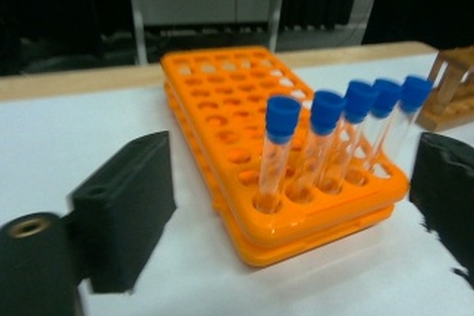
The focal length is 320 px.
Before the grasp: does the blue cap at (282, 106) fit within a 1 inch grip aperture?
A) Yes
B) No
A
Which one is closer to the lens, the blue-capped test tube at (360, 96) or the orange rack, in this image?
A) the blue-capped test tube
B) the orange rack
A
How long is the blue cap at (282, 106) at its longest point (inches)?
1 inch.
